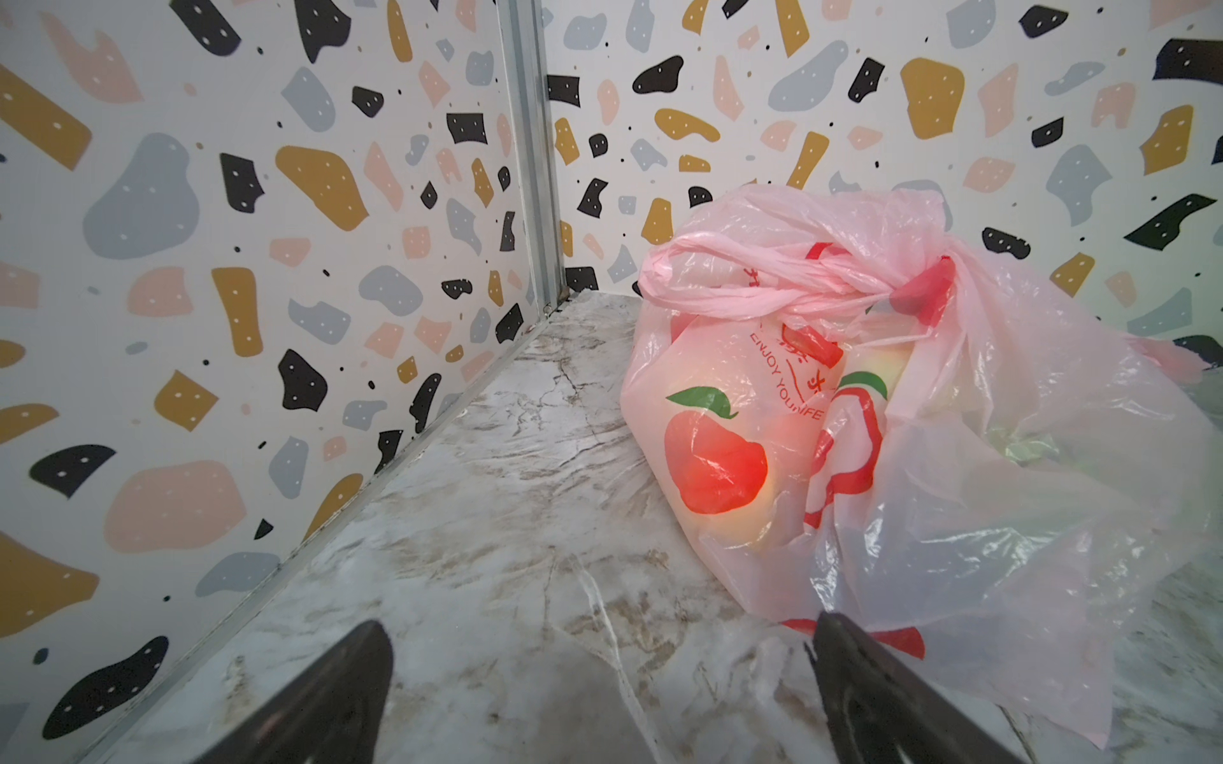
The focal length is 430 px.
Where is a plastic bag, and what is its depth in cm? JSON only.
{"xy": [932, 459], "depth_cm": 16.6}
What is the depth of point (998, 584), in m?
0.138
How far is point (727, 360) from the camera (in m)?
0.223
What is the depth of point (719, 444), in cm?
21.6
